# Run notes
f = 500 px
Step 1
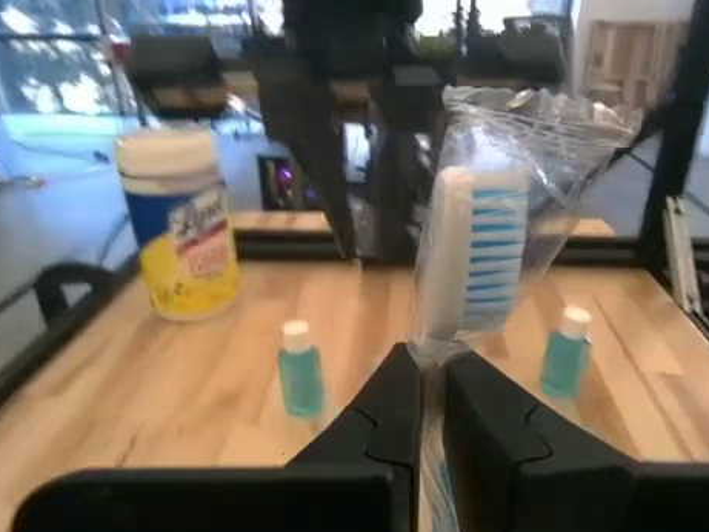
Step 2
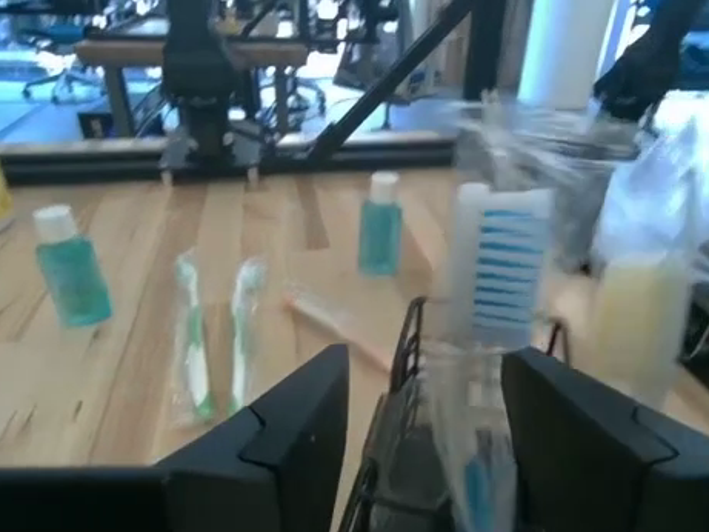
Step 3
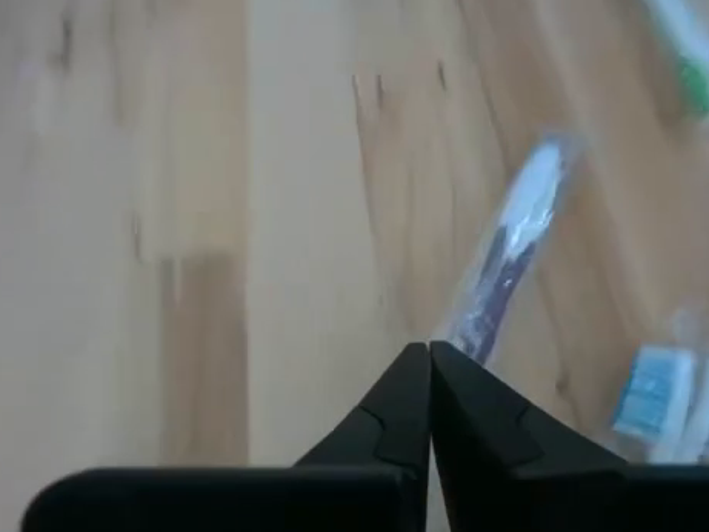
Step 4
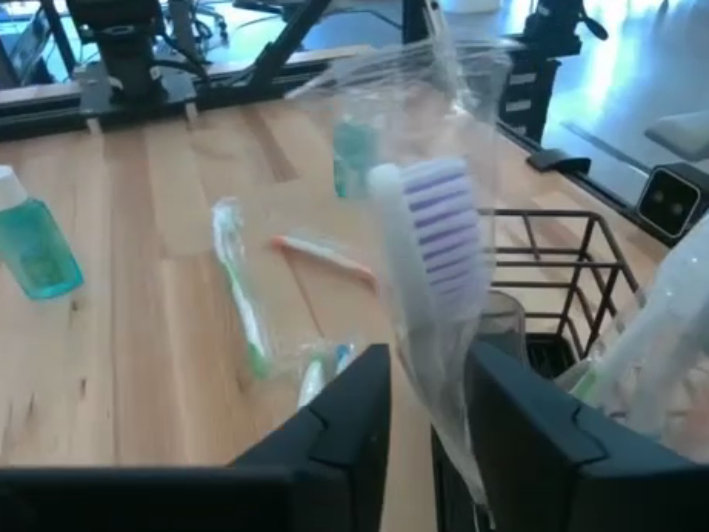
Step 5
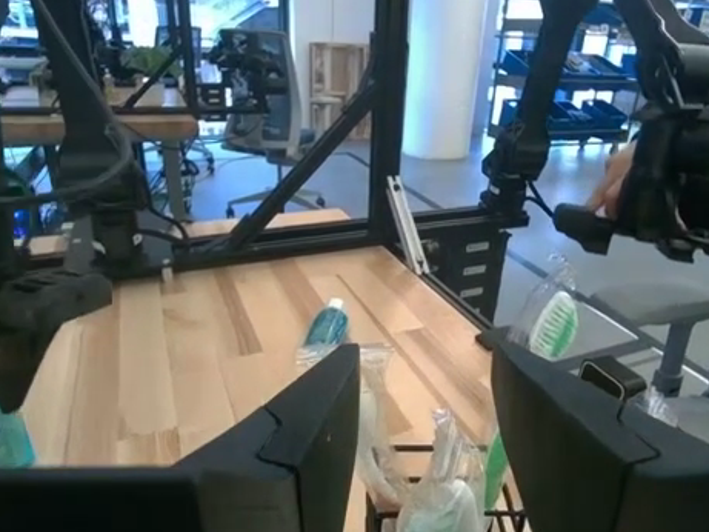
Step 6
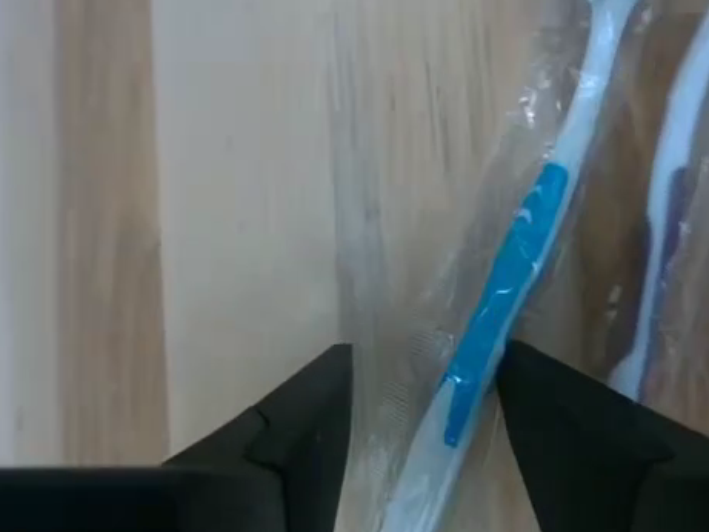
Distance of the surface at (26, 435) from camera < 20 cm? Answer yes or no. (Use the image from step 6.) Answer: Yes
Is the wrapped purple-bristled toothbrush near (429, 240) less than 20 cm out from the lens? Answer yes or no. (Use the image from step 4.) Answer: Yes
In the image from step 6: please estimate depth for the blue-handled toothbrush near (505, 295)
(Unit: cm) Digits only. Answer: 10
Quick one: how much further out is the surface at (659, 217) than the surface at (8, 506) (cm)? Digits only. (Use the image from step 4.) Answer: 33
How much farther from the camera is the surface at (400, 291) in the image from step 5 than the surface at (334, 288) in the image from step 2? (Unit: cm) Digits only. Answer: 19
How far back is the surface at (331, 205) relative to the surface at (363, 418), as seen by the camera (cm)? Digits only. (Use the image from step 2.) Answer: 28
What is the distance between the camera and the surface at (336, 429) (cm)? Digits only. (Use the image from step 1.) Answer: 7
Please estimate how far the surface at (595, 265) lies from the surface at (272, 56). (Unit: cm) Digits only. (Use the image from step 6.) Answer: 8
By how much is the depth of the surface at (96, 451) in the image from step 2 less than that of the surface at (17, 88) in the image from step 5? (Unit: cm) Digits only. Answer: 181
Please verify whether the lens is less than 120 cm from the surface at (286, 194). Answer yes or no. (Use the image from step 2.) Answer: Yes
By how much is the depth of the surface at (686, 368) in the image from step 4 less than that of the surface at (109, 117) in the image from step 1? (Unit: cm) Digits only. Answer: 457
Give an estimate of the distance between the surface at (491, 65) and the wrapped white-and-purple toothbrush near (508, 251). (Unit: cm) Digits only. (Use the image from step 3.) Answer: 9
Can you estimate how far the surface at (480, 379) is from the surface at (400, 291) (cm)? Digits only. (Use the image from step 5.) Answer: 19
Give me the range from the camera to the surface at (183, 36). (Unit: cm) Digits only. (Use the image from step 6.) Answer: 12
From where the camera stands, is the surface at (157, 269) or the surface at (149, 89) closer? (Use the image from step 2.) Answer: surface at (157, 269)
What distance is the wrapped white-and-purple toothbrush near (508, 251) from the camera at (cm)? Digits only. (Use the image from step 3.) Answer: 17
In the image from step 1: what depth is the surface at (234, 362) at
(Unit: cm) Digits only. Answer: 53
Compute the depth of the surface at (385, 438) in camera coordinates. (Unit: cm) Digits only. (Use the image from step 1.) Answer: 6
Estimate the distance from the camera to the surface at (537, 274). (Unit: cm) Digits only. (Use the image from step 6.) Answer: 10
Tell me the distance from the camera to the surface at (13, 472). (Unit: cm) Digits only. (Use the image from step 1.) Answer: 41
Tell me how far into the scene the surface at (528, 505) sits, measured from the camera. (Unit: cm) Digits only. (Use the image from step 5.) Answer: 9
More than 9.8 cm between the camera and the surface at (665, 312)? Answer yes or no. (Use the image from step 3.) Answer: Yes
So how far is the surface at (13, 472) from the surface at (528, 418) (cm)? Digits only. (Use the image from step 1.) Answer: 48
